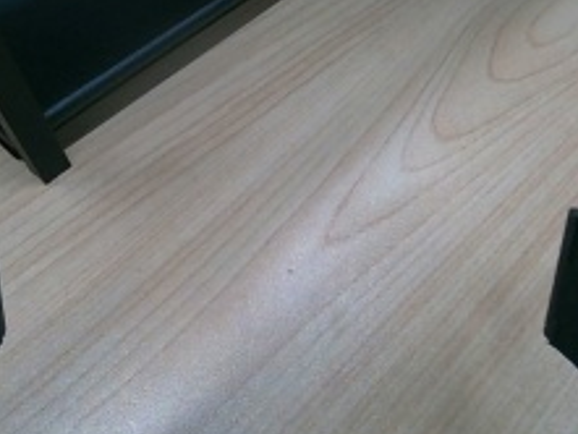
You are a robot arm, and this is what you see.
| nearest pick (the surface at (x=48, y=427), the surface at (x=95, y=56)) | surface at (x=48, y=427) |
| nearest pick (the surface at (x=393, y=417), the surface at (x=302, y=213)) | surface at (x=393, y=417) |
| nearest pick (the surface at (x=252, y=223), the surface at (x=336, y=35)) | surface at (x=252, y=223) |
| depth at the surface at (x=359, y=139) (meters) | 0.222 |
